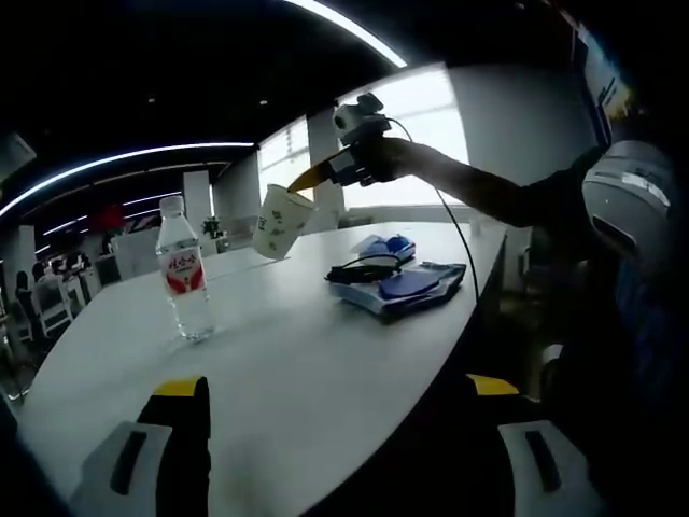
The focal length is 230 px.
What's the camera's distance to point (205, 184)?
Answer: 501.4cm
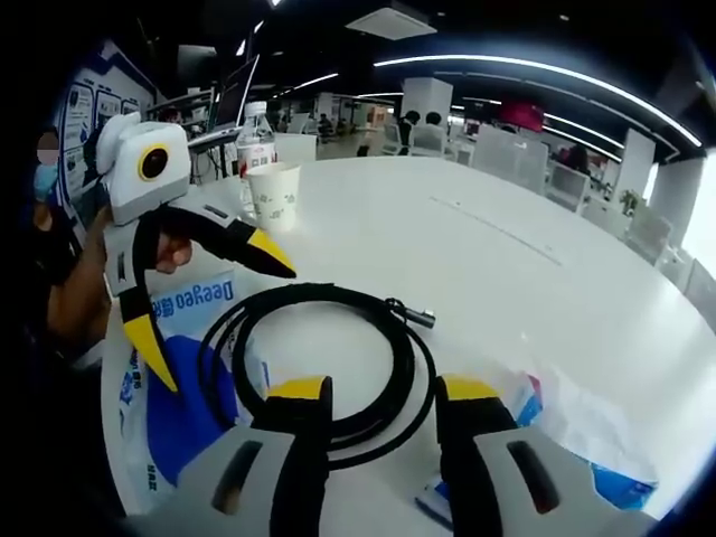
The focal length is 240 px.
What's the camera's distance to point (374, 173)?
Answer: 59.9cm
